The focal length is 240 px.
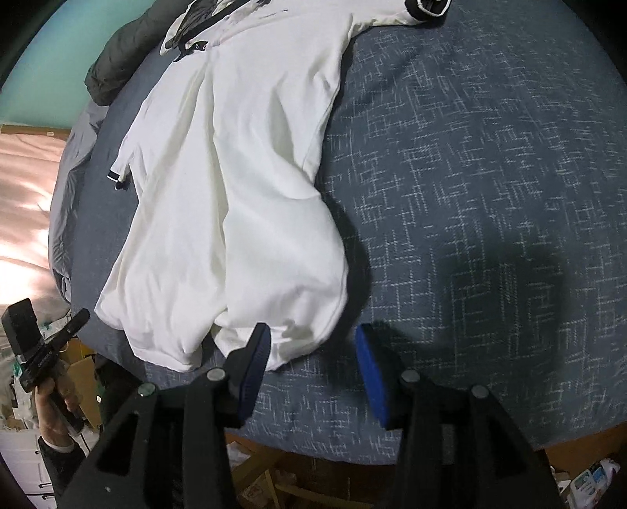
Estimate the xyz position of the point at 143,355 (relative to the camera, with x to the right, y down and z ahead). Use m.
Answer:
(-0.204, 0.108, 0.224)

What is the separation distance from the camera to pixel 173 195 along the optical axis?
0.758 feet

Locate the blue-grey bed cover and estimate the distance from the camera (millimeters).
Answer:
(470, 176), 111 millimeters

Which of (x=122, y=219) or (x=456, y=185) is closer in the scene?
(x=456, y=185)

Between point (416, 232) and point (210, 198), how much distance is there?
0.170 metres

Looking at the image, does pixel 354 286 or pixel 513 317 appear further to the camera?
pixel 354 286

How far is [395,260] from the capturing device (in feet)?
0.430

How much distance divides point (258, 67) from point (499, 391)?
0.348 m

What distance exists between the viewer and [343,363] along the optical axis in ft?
0.460

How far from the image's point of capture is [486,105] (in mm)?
103

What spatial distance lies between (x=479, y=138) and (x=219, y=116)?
241mm

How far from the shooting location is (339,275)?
0.128m

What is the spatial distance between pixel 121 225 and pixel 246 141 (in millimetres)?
335

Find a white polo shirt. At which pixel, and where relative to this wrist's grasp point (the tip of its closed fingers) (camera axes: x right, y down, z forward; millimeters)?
(235, 176), offset (-65, -111, 54)

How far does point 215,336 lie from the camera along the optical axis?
0.180m

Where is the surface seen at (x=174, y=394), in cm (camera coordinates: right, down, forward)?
(-5.1, 4.8, 7.0)

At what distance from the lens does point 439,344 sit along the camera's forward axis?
11.3 centimetres

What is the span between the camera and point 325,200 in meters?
0.159

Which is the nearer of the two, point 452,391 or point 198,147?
point 452,391
